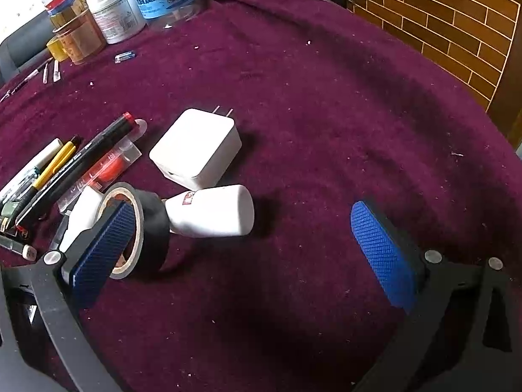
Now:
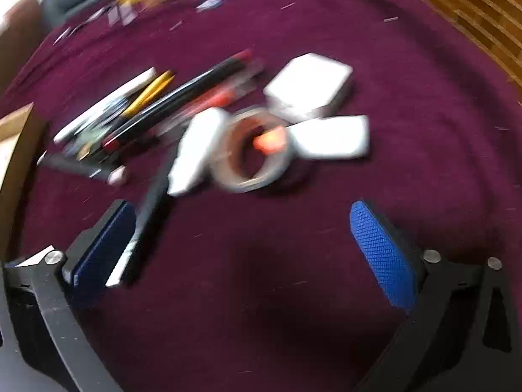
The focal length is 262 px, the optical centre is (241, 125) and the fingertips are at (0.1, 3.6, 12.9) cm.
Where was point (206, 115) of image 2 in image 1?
[87, 192]
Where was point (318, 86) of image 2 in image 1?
[201, 146]
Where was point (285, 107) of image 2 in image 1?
[170, 174]
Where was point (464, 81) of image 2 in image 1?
[401, 101]
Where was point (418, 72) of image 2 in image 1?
[342, 101]
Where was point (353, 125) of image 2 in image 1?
[229, 197]
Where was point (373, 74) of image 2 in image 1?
[284, 114]
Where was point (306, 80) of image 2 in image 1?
[187, 140]
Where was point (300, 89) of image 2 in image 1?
[182, 152]
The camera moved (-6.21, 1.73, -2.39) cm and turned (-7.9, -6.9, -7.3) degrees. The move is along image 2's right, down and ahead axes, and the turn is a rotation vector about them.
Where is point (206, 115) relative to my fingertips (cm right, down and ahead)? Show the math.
Same point in image 1: (87, 192)
Lens distortion: too large to triangulate
Depth ≈ 18.9 cm
Right of the camera = (x - centre x) · depth / focal length = (206 - 241) · 18.9 / 262 = -2.5 cm
Down from the camera = (y - centre y) · depth / focal length = (115 - 125) · 18.9 / 262 = -0.7 cm
Offset = (right, down, depth) - fingertips = (-2.5, -0.7, 18.9) - (0.1, 3.6, 12.9) = (-2.6, -4.3, 6.0) cm
Between the fingers? no
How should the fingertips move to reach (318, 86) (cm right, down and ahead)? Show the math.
Same point in image 1: (201, 146)
Lens distortion: small
Corrected for the turn = (201, 146) rotated by (7.9, 6.9, 7.3) degrees = (233, 107)
Shift in x = 233 - 318 = -85 px
Pixels from centre = 233 - 241 = -8 px
Depth = (focal length · move right - pixels from centre · move ahead) / shift = (262 · (-6.21) - (-8) · (-2.39)) / (-85) = (-1627.02 - 19.12) / (-85) = -1646.14 / (-85) = 19.4 cm
Right of the camera ≈ 5.9 cm
Down from the camera ≈ -3.0 cm
Offset = (right, down, depth) - fingertips = (5.9, -3.0, 19.4) - (0.1, 3.6, 12.9) = (5.8, -6.6, 6.5) cm
Between the fingers? no
